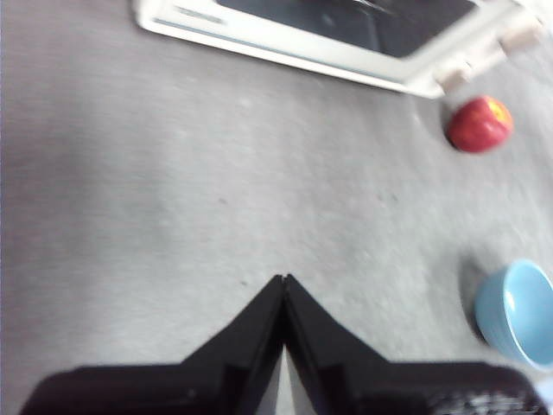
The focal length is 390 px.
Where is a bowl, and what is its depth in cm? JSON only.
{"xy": [517, 314], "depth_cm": 49.0}
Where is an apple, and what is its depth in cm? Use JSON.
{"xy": [479, 123], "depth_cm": 50.4}
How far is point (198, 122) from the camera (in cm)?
34.9
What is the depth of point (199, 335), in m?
0.30
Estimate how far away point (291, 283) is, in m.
0.12
